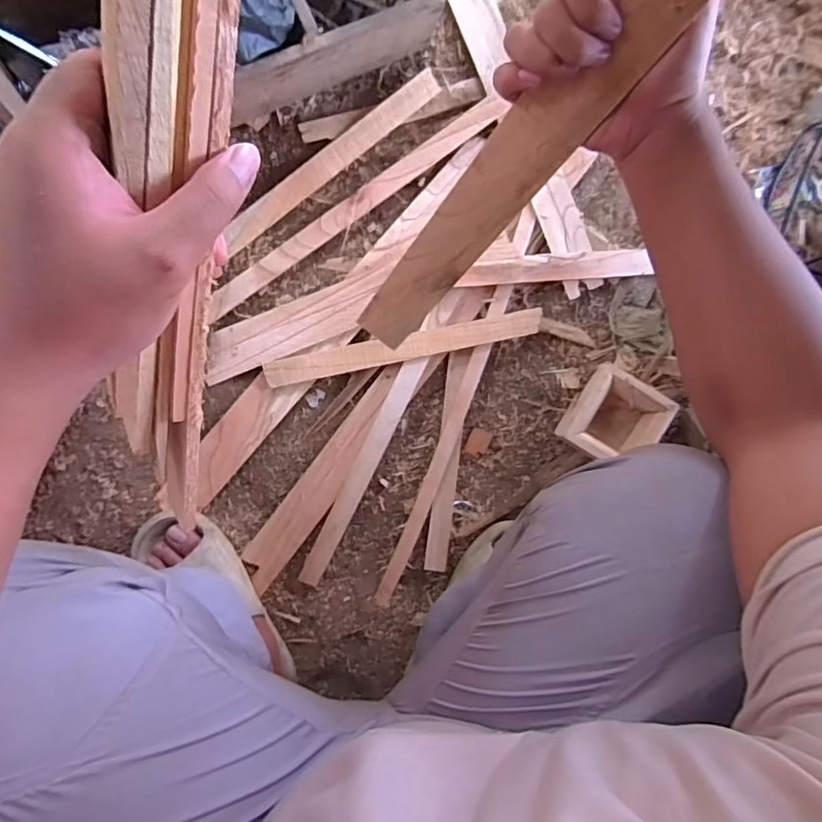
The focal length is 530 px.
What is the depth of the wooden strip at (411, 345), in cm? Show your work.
Edges: (263, 375), (541, 319)
True size ≈ 38.1 cm
Size in pixels = √((541 - 263)² + (375 - 319)²) = 284 px
Distance = focal length × true size / size in pixels = 530 × 38.1 / 284 = 71.1 cm
